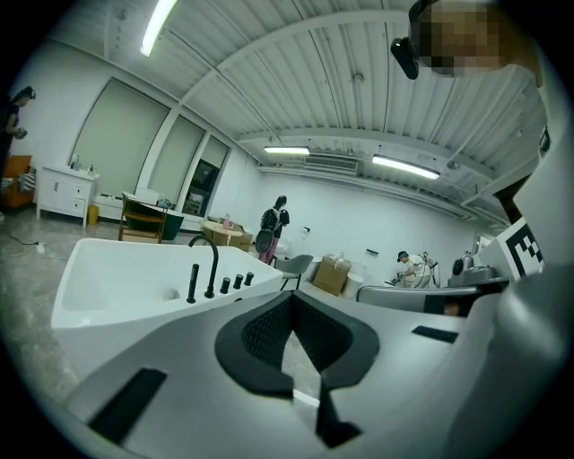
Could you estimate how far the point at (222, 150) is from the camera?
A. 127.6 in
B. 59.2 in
A.

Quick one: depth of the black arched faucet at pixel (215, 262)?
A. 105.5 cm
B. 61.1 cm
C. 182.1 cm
B.

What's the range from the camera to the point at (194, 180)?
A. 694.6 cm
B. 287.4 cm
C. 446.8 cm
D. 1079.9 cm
B.

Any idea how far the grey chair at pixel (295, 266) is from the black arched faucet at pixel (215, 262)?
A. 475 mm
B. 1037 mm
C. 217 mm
B.

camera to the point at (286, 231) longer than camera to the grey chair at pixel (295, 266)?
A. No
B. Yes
B.

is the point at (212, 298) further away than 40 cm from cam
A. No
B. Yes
B.

